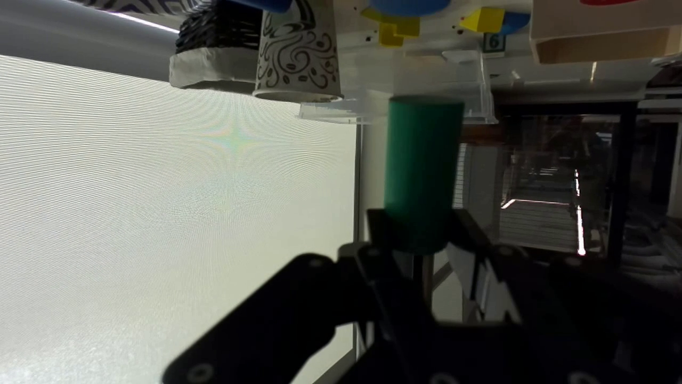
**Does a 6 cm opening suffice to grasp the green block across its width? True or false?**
true

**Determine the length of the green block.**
5.9 cm

